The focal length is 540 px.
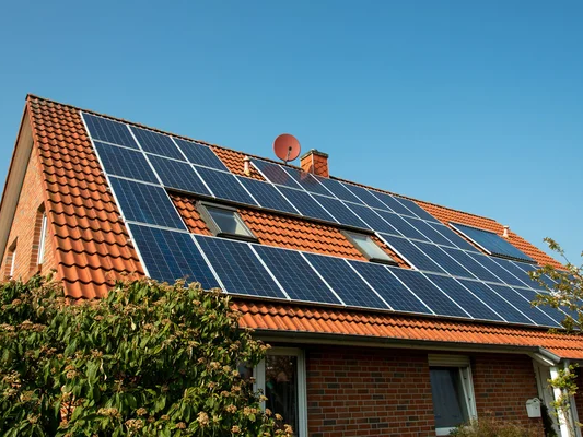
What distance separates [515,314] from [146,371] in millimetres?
8607

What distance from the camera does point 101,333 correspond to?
447 cm

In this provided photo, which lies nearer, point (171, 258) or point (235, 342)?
point (235, 342)

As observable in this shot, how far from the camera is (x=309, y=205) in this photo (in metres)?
11.6

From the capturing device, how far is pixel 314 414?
7.49 meters

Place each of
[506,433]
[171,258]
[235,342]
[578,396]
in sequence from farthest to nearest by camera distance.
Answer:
[578,396] > [506,433] > [171,258] > [235,342]

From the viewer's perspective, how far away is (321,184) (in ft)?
45.8

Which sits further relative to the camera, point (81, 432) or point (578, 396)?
point (578, 396)

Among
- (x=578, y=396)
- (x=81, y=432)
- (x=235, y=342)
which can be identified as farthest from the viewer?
(x=578, y=396)

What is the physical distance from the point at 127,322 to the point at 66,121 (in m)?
7.70

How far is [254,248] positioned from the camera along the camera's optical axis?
850 centimetres

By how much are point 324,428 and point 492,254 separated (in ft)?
28.3

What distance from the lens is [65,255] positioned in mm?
6709

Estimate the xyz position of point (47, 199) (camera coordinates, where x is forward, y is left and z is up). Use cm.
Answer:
(766, 340, 27)

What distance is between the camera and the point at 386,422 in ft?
26.6

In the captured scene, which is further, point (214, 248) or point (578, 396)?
point (578, 396)

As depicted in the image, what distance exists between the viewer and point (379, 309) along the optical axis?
27.9ft

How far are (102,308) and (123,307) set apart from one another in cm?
17

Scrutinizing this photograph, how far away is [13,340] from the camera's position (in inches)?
169

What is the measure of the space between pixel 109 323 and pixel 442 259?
8.78 metres

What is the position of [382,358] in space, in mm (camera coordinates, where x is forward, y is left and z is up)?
(8474, -1424, -2203)

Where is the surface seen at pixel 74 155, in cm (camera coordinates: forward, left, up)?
(953, 376, 109)

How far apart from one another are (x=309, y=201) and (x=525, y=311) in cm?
511
